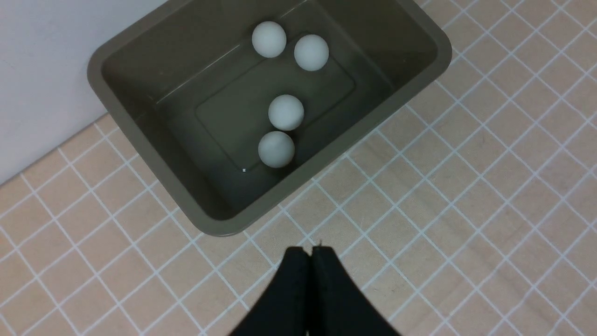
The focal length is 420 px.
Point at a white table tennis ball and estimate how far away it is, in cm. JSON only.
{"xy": [311, 50], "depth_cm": 45.5}
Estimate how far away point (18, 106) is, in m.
0.38
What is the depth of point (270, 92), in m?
0.49
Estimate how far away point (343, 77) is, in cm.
50.0
